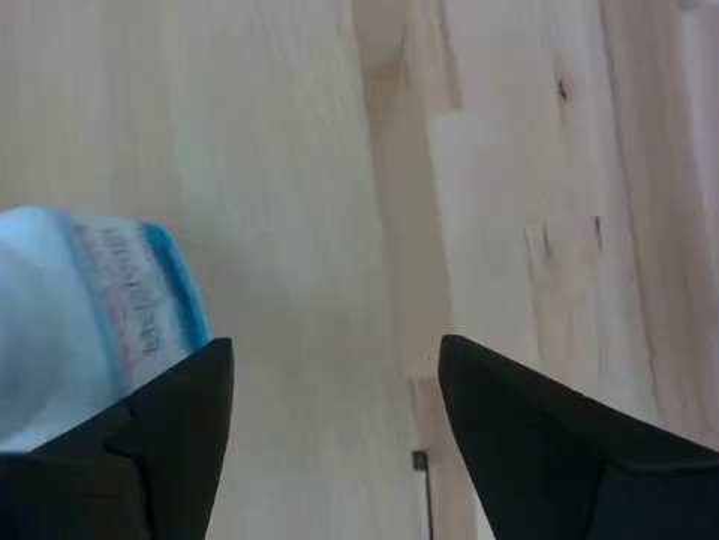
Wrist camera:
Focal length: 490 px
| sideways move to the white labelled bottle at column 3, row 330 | left by 5.5 centimetres |
